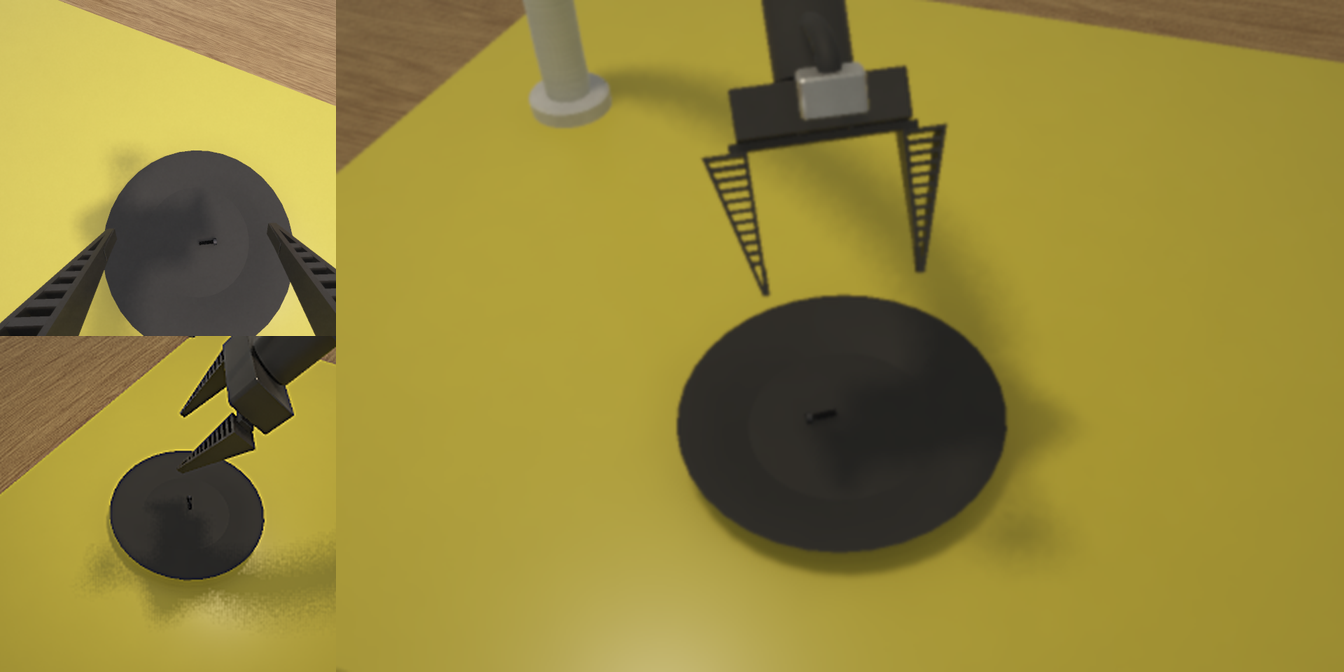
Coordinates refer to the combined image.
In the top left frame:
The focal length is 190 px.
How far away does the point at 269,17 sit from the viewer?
4.691 feet

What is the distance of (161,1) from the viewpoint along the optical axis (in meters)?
1.62

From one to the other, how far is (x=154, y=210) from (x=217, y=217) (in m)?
0.10

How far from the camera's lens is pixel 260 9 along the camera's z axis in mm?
1464

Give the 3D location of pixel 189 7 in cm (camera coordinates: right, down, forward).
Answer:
(18.9, -129.2, 156.6)

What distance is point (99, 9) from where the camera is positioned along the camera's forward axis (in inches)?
66.49

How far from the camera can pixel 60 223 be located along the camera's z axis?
1.051 ft

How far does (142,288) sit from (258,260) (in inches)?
6.33

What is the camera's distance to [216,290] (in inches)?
10.09

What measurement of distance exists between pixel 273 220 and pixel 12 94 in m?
0.51

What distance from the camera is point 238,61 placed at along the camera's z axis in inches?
53.63

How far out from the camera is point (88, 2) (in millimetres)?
1728

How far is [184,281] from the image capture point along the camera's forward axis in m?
0.27

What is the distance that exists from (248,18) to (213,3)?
0.32 meters

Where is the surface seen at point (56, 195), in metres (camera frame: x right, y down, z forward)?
(-0.175, 0.044, 0.335)

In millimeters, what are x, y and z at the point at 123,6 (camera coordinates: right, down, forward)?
(-350, -1323, 1663)

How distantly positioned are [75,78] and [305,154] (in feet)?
1.43

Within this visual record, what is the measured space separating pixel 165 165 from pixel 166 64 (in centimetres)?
20.5
